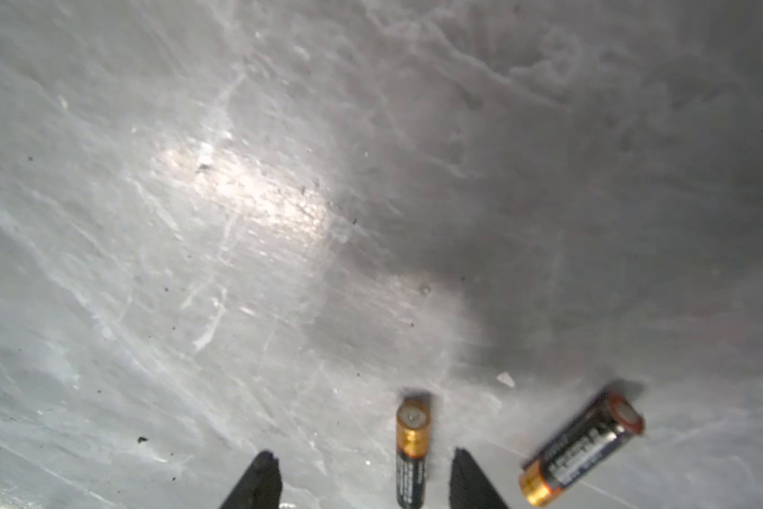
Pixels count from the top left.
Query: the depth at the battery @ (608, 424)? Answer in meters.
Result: 0.099 meters
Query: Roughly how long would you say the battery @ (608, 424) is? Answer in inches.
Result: 1.7 inches
